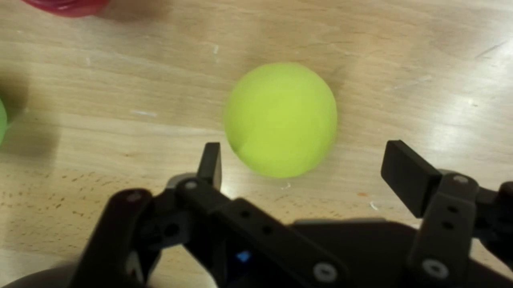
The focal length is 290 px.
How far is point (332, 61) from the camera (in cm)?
17.3
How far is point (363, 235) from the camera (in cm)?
8.9
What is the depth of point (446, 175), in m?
0.121
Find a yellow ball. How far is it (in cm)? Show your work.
Position in the image: (280, 120)
Edge pixels: (280, 63), (280, 178)
Apparent size = 178 - 63 = 115 px
Real size ≈ 5.7 cm
Distance from the camera = focal length * real size / apparent size = 290 * 5.7 / 115 = 14.4 cm
